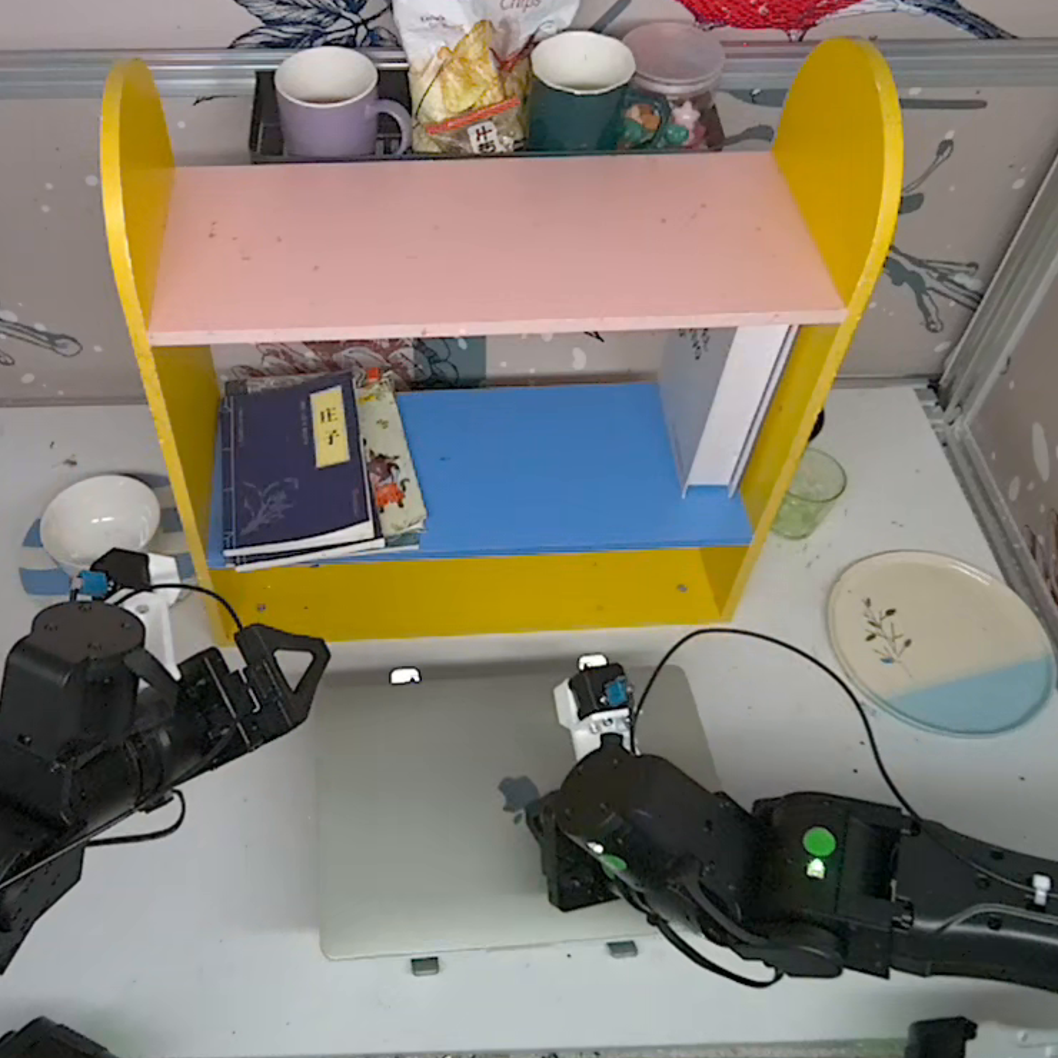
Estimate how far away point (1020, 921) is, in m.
0.476
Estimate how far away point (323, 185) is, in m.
0.853
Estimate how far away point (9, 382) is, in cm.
125.3
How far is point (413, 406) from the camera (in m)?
1.016
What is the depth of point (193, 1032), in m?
0.801
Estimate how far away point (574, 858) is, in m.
0.655
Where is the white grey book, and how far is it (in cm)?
(745, 395), 85.8 cm
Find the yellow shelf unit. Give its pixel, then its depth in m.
(465, 353), 1.244 m
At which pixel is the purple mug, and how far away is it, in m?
(332, 109), 0.826 m
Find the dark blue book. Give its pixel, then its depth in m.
(293, 483), 0.929 m
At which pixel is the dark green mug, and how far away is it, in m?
(579, 75), 0.864 m
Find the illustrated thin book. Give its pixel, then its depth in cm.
(398, 496), 94.2 cm
